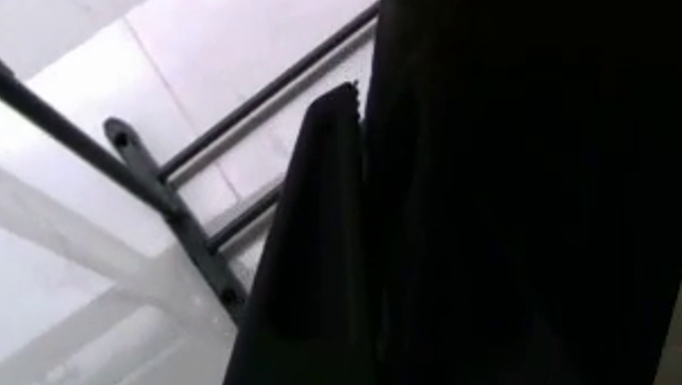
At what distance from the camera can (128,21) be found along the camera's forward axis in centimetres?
123.3

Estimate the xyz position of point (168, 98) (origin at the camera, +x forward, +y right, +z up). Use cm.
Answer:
(116.7, -28.2, 15.0)

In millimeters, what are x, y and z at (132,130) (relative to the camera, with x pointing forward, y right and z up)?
(1138, -332, 96)

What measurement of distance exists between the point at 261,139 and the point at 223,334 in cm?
29.2

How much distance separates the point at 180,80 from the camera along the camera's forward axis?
117.5cm

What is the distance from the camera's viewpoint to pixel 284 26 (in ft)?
3.871

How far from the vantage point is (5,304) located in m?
1.090

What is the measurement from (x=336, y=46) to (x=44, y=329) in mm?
607

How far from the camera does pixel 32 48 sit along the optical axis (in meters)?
1.243

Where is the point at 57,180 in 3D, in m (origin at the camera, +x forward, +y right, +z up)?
(1.148, -0.454, 0.018)

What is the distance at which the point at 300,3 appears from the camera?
3.906ft

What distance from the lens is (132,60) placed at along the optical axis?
3.949 ft

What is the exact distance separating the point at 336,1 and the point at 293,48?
0.352 feet

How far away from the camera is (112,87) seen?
1.193m

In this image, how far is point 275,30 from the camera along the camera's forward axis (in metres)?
1.180

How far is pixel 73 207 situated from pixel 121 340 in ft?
0.752
